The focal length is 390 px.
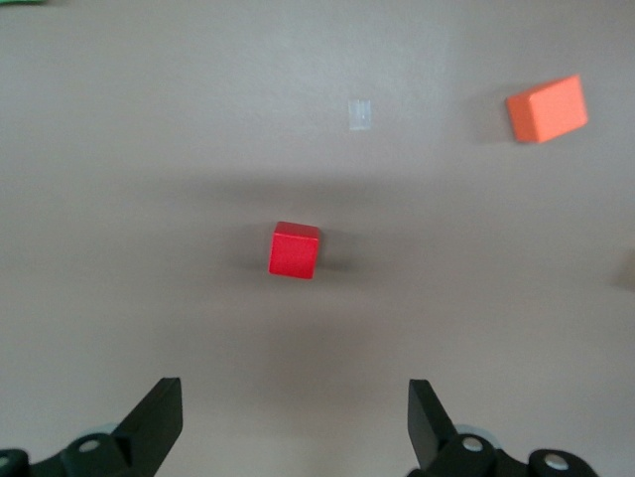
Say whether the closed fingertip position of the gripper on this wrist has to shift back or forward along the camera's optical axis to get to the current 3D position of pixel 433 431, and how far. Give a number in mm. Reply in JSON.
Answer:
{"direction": "back", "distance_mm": 49}

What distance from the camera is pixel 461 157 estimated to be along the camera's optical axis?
43.7cm

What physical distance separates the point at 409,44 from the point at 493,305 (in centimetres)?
32.9

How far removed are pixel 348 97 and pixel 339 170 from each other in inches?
3.10

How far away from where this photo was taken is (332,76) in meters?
0.410

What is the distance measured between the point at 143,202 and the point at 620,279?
1.957 ft

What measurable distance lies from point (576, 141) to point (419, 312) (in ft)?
0.884

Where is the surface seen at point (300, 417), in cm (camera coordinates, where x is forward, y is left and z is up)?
(54.1, 2.9, -24.7)

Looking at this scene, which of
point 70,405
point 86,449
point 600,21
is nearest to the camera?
point 86,449

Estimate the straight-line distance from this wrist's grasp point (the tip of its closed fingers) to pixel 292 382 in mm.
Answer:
382

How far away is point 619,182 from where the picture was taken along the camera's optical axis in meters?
0.447

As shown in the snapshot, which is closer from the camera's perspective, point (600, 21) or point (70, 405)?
point (600, 21)

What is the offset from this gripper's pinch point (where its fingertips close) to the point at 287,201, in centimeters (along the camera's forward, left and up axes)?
(28.6, 2.9, 11.1)

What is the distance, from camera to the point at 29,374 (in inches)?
20.28

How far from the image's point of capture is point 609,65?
0.410 m

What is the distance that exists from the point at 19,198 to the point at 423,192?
0.471 metres

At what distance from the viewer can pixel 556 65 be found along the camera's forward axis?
409mm

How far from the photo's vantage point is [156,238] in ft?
1.512

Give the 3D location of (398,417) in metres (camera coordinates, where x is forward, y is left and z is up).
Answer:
(0.543, -0.110, -0.248)

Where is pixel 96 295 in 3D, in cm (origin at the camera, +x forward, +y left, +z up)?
(48.2, 28.3, -6.7)

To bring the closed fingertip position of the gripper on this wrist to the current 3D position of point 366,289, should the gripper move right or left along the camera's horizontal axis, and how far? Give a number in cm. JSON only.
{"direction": "right", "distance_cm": 6.8}

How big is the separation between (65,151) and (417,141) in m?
0.396

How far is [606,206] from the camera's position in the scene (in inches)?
17.91

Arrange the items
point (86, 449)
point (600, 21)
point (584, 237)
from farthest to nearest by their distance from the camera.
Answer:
point (584, 237) → point (600, 21) → point (86, 449)

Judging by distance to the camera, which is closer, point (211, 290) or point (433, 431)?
point (433, 431)

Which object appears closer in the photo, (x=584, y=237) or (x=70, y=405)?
(x=584, y=237)

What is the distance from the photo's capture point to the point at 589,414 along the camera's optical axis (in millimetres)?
545
